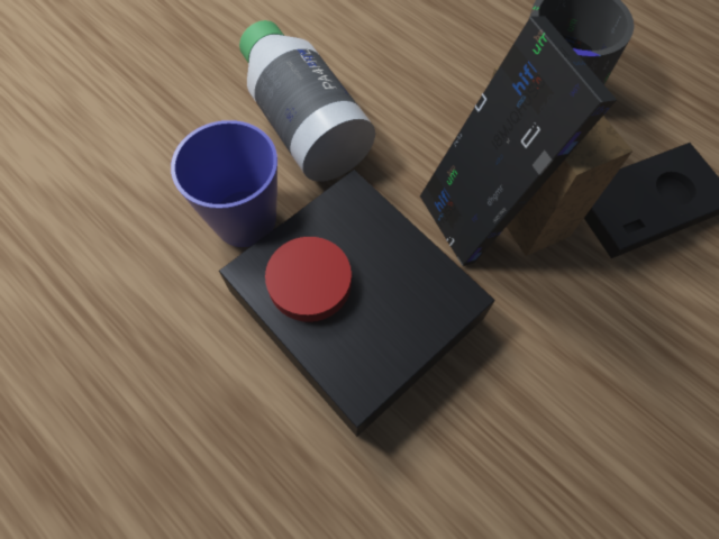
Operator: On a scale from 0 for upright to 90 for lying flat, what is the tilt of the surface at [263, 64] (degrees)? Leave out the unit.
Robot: 55
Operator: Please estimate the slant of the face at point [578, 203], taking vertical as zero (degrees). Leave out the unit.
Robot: 0
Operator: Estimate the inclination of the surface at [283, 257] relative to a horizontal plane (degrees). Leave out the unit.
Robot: 0
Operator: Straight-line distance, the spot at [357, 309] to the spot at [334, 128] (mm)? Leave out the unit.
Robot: 103
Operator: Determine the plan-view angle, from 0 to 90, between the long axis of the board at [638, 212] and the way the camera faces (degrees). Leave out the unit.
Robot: 66
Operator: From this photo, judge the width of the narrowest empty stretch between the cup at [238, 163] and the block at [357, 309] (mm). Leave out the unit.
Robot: 8
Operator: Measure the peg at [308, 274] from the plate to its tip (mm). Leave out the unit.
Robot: 10
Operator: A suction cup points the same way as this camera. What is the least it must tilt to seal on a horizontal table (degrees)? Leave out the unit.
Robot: 25
